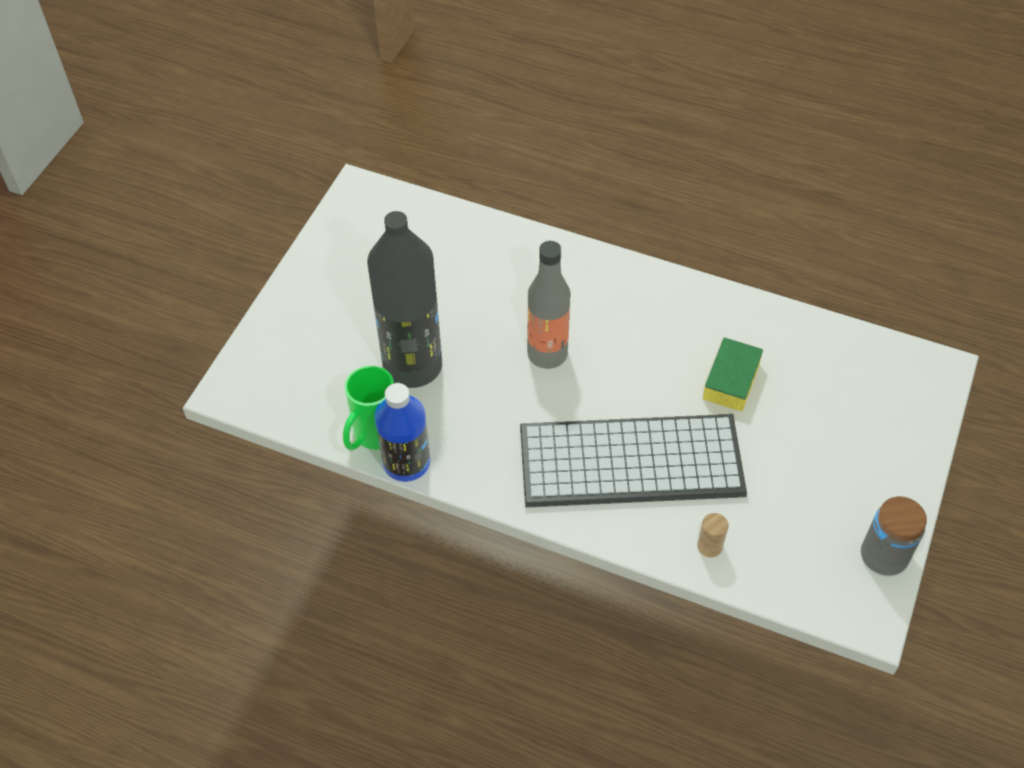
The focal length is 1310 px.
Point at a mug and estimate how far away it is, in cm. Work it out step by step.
Location: (364, 414)
Endpoints: (365, 447), (370, 365)
Apparent span = √((370 − 365)² + (447 − 365)²) = 82 px
True span ≈ 11.8 cm
Depth = focal length × true span / apparent span = 1310 × 11.8 / 82 = 188.5 cm
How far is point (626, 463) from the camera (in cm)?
179.4
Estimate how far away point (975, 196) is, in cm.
308.3
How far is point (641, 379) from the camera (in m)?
1.89
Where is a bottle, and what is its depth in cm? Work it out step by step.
Location: (402, 435)
Endpoints: (378, 435), (426, 430)
Apparent span = √((426 − 378)² + (435 − 430)²) = 48 px
True span ≈ 6.4 cm
Depth = focal length × true span / apparent span = 1310 × 6.4 / 48 = 174.7 cm
